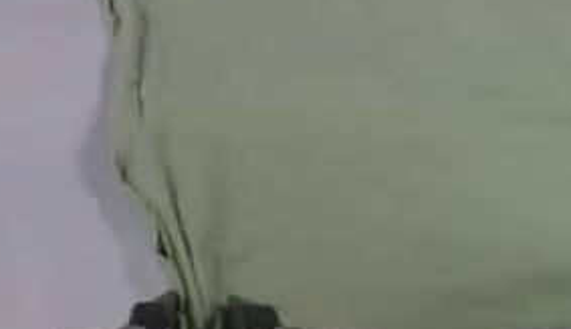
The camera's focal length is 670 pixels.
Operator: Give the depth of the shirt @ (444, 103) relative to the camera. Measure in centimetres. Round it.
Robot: 40 cm
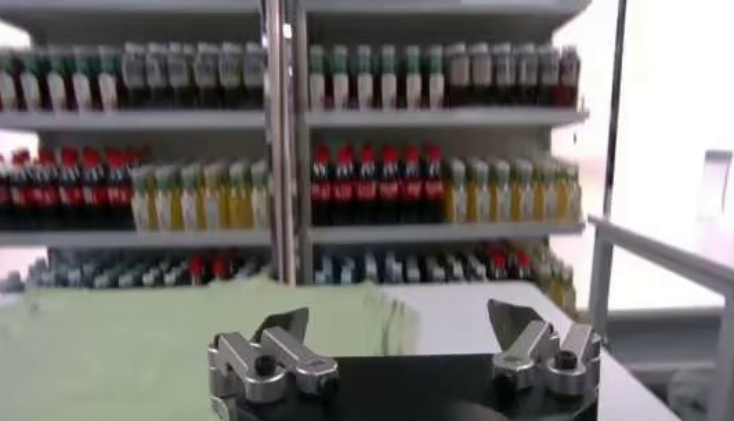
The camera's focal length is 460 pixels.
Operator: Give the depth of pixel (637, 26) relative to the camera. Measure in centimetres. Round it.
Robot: 183 cm
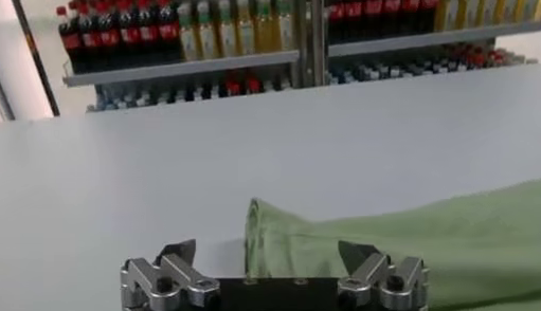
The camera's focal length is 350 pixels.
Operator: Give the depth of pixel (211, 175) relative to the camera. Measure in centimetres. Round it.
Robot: 41 cm
